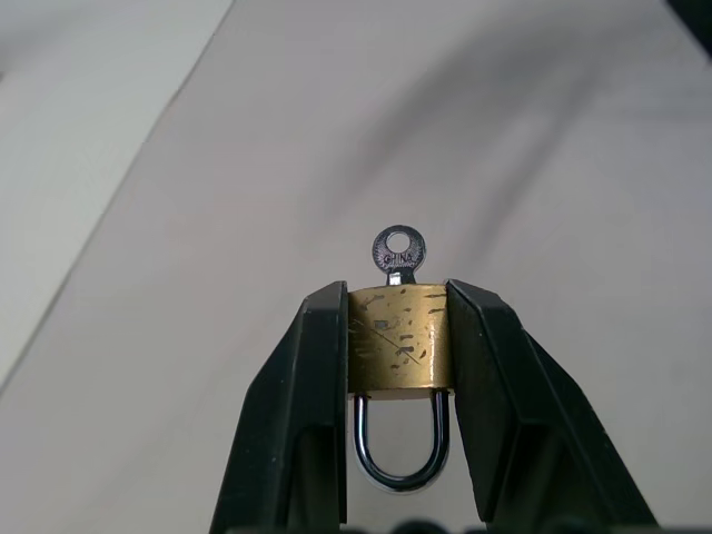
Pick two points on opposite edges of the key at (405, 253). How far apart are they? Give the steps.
Real size ≈ 1.2 cm
Edges: (372, 255), (425, 253)
Apparent size = √((425 - 372)² + (255 - 253)²) = 53 px
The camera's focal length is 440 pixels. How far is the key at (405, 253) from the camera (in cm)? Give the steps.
Distance = focal length · real size / apparent size = 440 · 1.2 / 53 = 10.0 cm
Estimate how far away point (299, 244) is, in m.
0.203
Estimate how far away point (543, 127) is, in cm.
24.1
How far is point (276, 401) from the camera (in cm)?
6.5
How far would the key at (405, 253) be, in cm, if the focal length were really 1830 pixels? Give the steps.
Distance = focal length · real size / apparent size = 1830 · 1.2 / 53 = 41.4 cm
